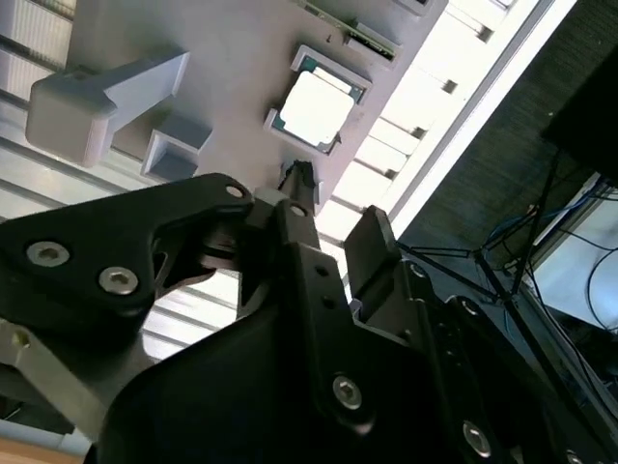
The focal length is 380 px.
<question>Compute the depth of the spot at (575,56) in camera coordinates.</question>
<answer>40.5 inches or so.</answer>
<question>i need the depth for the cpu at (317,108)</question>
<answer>The cpu at (317,108) sits about 10.6 inches away.</answer>
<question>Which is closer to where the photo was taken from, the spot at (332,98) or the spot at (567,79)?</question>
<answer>The spot at (332,98) is in front.</answer>
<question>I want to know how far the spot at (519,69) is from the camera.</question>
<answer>It's about 10.8 inches away.</answer>
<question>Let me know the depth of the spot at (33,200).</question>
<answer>13.2 inches, roughly.</answer>
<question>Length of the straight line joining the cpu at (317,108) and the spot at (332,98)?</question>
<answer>Close to 0.5 inches.</answer>
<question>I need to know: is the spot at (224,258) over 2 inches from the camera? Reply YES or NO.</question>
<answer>YES</answer>
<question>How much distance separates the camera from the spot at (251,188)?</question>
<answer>I'd estimate 12.6 inches.</answer>
